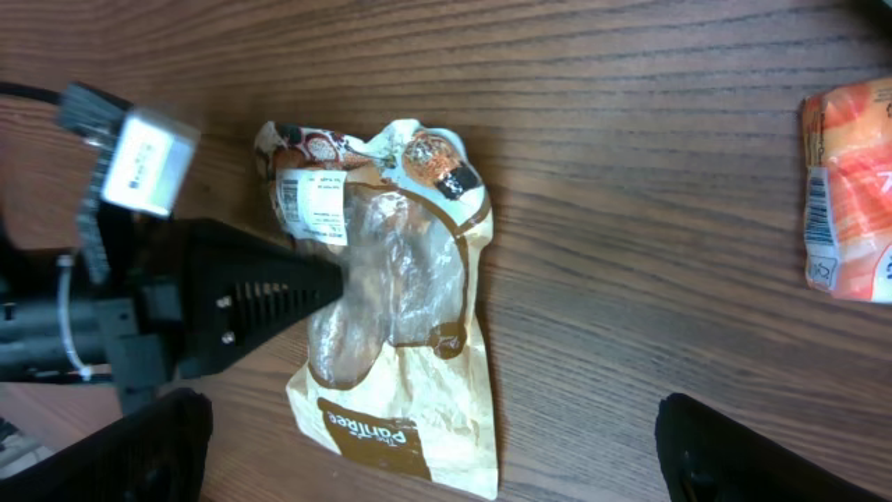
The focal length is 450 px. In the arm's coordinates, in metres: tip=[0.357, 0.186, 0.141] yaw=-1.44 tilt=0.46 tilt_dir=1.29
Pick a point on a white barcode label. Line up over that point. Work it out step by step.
White barcode label: pixel (311, 188)
Going straight down, the gripper lands at: (565, 251)
Error right in the picture ≈ -0.132 m
Error up in the picture ≈ 0.027 m
Picture right, in the arm's axes = (cos(yaw), sin(yaw)) = (cos(-1.44), sin(-1.44)) = (0.130, -0.991)
Picture up, in the arm's axes = (-sin(yaw), cos(yaw)) = (0.991, 0.130)
Move = error right × picture right + error up × picture up = -0.132 × (0.130, -0.991) + 0.027 × (0.991, 0.130) = (0.010, 0.134) m
Goal = tip + move = (0.357, 0.186) + (0.010, 0.134) = (0.367, 0.320) m
Length of the move = √(0.010² + 0.134²) = 0.134 m
Already lined up (within 0.02 m)? 0.134 ≥ 0.02, so no
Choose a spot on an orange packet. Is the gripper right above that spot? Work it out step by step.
Orange packet: pixel (846, 113)
Going straight down, the gripper lands at: (565, 251)
Error right in the picture ≈ 0.093 m
Error up in the picture ≈ 0.064 m
Picture right, in the arm's axes = (cos(yaw), sin(yaw)) = (cos(-1.44), sin(-1.44)) = (0.130, -0.991)
Picture up, in the arm's axes = (-sin(yaw), cos(yaw)) = (0.991, 0.130)
Move = error right × picture right + error up × picture up = 0.093 × (0.130, -0.991) + 0.064 × (0.991, 0.130) = (0.076, -0.084) m
Goal = tip + move = (0.357, 0.186) + (0.076, -0.084) = (0.433, 0.102) m
Length of the move = √(0.076² + (-0.084)²) = 0.113 m
Lined up (within 0.02 m)? 0.113 ≥ 0.02, so no
